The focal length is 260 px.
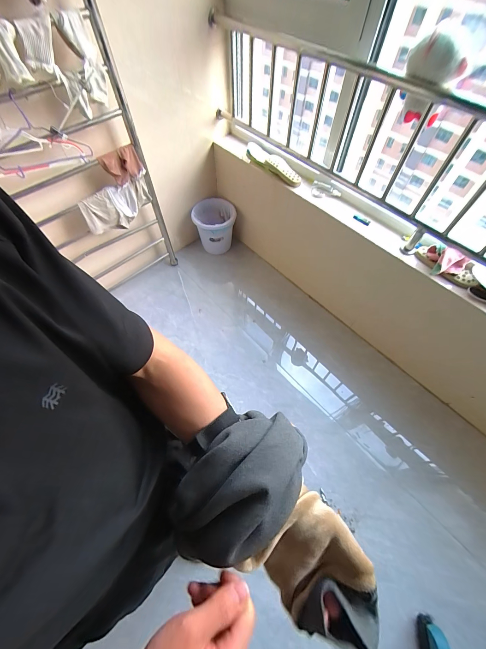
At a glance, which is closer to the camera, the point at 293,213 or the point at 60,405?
the point at 60,405

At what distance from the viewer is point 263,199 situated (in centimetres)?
148.3

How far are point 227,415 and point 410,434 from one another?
1505 mm

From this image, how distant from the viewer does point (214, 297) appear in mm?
1696

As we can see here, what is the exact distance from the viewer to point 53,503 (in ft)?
0.653

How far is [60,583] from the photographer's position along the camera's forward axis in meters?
0.208

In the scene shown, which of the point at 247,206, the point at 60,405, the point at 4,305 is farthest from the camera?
the point at 247,206

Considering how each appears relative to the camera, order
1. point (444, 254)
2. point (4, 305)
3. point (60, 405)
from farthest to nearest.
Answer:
point (444, 254)
point (60, 405)
point (4, 305)

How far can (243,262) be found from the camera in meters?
1.817

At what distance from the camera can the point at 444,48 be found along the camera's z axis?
70.3 centimetres

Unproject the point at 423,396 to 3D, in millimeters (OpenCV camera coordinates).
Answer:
(923, 368, 1352)

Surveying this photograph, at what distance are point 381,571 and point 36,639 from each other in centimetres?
126.1

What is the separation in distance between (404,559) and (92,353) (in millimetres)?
1376

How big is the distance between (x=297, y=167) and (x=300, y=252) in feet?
1.449

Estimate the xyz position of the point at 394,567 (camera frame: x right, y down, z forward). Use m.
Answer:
(0.571, 0.913, 0.998)

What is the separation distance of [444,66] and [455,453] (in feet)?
4.904

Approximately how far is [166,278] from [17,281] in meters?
1.567

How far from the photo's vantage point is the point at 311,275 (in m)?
1.597

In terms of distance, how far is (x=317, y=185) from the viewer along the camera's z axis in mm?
1237

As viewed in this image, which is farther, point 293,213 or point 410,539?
point 293,213

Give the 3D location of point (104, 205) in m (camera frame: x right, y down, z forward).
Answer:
(-0.621, -0.534, 1.187)

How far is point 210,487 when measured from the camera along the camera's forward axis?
0.290m

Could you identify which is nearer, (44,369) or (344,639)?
(44,369)
